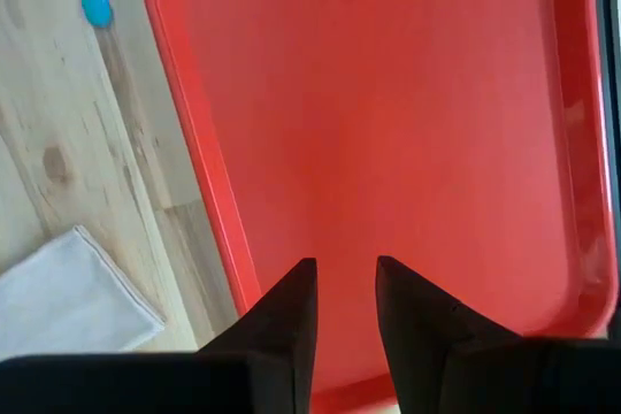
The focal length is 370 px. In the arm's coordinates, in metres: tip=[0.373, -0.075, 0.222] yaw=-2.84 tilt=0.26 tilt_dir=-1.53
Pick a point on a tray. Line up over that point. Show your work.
Tray: at (390, 120)
Going straight down, the gripper lands at: (306, 204)
Gap right in the picture: about 0.073 m
Gap up in the picture: about 0.075 m
Picture right, in the arm's axes = (cos(yaw), sin(yaw)) = (cos(-2.84), sin(-2.84)) = (-0.955, -0.297)
Picture up, in the arm's axes = (-sin(yaw), cos(yaw)) = (0.297, -0.955)
Move = gap right * picture right + gap up * picture up = 0.073 * (-0.955, -0.297) + 0.075 * (0.297, -0.955) = (-0.047, -0.093) m
New position = tip + move = (0.373, -0.075) + (-0.047, -0.093) = (0.326, -0.168) m
Distance to move = sqrt((-0.047)^2 + (-0.093)^2) = 0.104 m
Lined up already (within 0.02 m)? 0.104 >= 0.02, so no
